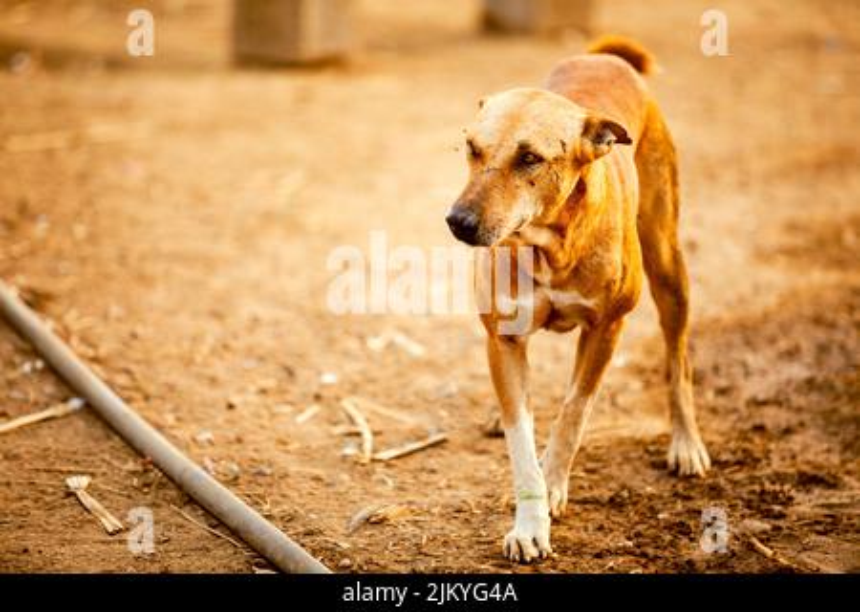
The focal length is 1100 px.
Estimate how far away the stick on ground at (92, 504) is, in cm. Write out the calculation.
Opposite edges: (70, 476), (122, 530)
Real size ≈ 29.6 cm
Apparent size = √((122 − 70)² + (530 − 476)²) = 75 px
Depth = focal length × real size / apparent size = 1100 × 29.6 / 75 = 434.1 cm
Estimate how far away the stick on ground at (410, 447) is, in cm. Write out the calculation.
Opposite edges: (371, 459), (448, 437)
Real size ≈ 36.1 cm
Apparent size = √((448 − 371)² + (459 − 437)²) = 80 px
Depth = focal length × real size / apparent size = 1100 × 36.1 / 80 = 496.4 cm
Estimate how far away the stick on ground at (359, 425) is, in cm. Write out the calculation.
Opposite edges: (346, 398), (371, 459)
Real size ≈ 31.1 cm
Apparent size = √((371 − 346)² + (459 − 398)²) = 66 px
Depth = focal length × real size / apparent size = 1100 × 31.1 / 66 = 518.3 cm
